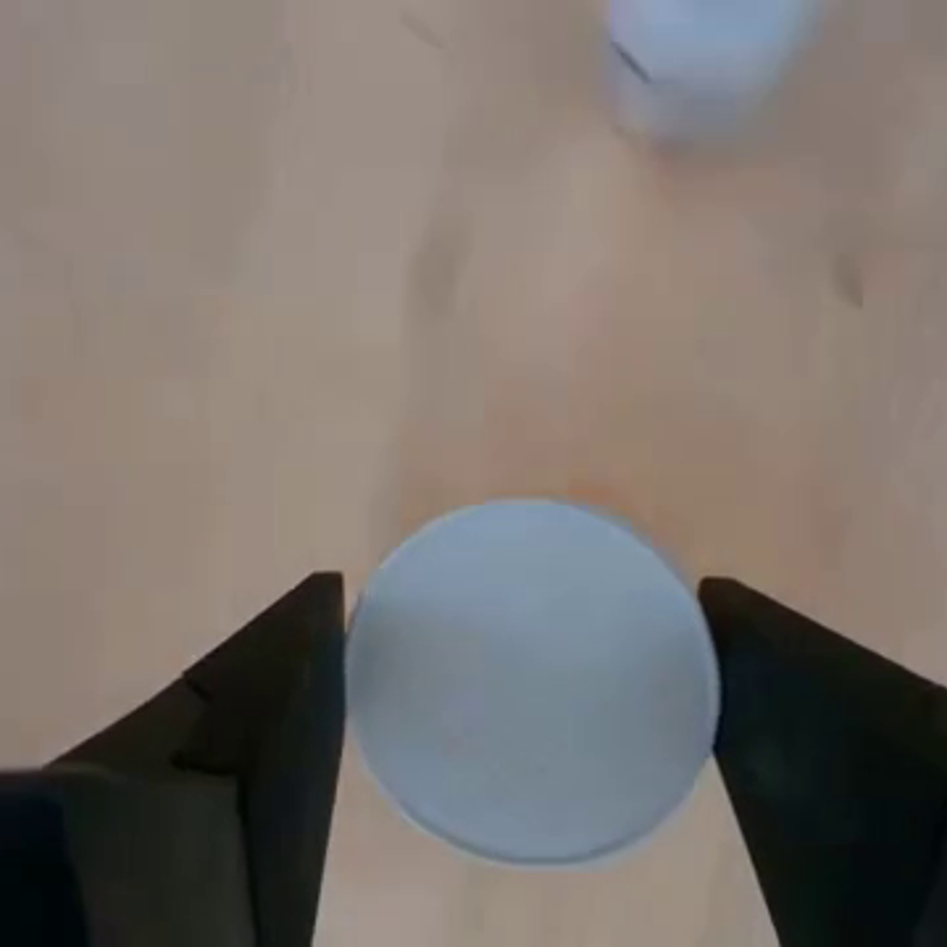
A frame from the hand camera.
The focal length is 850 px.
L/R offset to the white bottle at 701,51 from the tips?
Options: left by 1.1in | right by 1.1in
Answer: right by 1.1in
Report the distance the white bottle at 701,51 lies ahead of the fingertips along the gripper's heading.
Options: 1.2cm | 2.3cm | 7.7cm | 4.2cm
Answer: 4.2cm
